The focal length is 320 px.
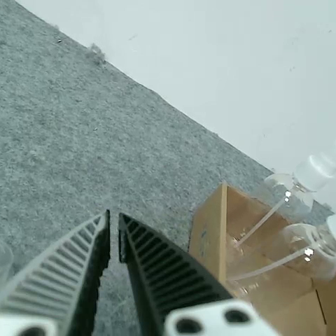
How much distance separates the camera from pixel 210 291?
0.080 metres

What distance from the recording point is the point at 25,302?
0.265 ft

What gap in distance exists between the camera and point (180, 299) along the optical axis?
7.9 centimetres

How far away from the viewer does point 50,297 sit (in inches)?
3.20

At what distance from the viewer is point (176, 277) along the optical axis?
85 millimetres

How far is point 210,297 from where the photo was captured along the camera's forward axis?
7.9 centimetres

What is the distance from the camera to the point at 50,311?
0.077 metres

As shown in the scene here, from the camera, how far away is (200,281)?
3.29 inches

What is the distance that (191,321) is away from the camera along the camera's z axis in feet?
0.222
